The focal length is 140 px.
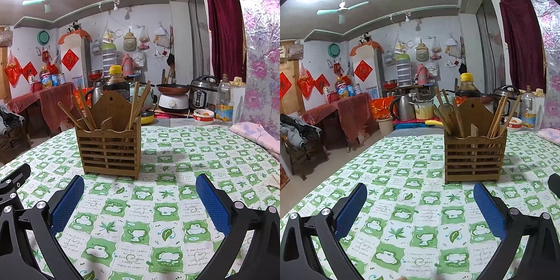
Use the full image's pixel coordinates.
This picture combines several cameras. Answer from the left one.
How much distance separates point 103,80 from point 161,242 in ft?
8.030

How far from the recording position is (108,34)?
200.6cm

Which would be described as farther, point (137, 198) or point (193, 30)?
point (193, 30)

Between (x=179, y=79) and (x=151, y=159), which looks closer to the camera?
(x=151, y=159)

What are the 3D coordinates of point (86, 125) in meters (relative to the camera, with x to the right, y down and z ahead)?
(-0.132, -0.035, 0.325)

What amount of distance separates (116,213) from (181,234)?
0.118m

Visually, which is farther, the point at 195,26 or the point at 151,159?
the point at 195,26

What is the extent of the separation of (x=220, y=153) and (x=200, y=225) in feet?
0.945

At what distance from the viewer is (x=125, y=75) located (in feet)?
6.700

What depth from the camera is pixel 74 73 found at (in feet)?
7.058

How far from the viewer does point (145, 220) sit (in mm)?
205

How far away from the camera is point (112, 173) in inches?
12.60

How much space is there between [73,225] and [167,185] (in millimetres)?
208

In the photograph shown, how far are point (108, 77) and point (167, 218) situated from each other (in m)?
2.238

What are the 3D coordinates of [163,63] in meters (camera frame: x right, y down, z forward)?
(0.413, -1.370, 2.169)

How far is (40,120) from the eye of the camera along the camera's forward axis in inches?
75.61

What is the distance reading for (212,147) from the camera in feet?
1.406

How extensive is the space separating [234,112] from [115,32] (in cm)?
248.9

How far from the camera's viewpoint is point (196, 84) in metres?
0.876

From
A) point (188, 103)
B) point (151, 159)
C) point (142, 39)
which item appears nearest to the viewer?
point (151, 159)

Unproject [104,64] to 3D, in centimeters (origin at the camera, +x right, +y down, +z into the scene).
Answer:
(-59.2, -125.9, 198.4)

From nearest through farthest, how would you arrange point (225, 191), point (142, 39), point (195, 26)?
point (225, 191)
point (195, 26)
point (142, 39)

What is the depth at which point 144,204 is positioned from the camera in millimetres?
239
